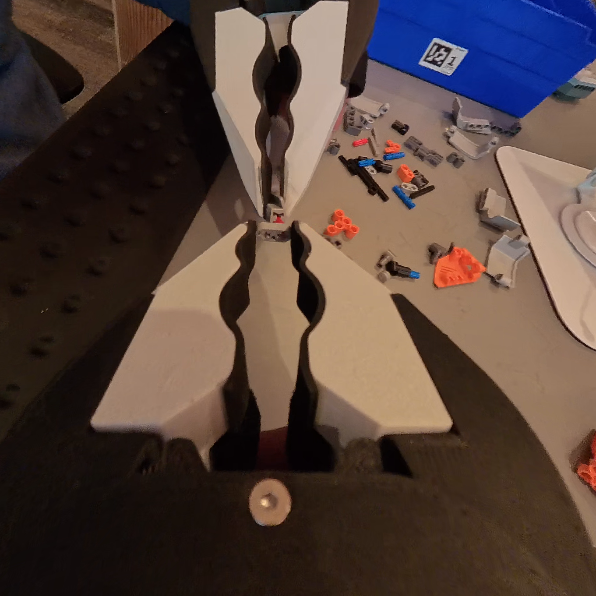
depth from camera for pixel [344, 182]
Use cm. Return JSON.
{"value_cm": 28.4}
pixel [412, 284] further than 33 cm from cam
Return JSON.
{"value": false}
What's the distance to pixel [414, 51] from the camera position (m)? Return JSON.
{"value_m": 0.371}
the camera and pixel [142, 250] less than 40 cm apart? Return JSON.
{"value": true}
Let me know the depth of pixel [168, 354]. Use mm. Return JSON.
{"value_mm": 76}
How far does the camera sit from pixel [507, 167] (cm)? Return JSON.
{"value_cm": 36.2}
